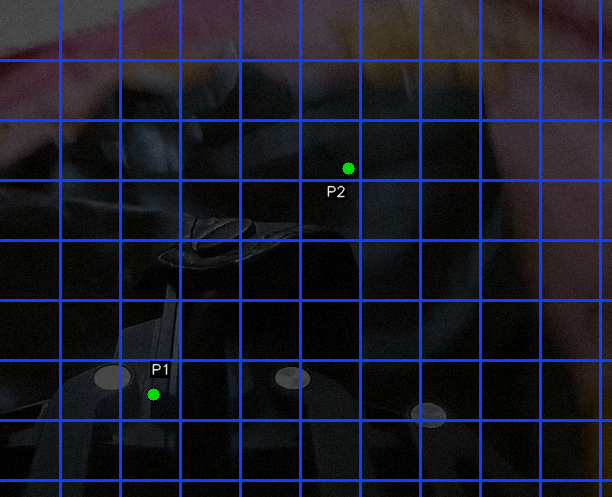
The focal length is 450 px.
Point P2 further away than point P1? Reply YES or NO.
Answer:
YES.
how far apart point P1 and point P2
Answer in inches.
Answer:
~7.8 inches.
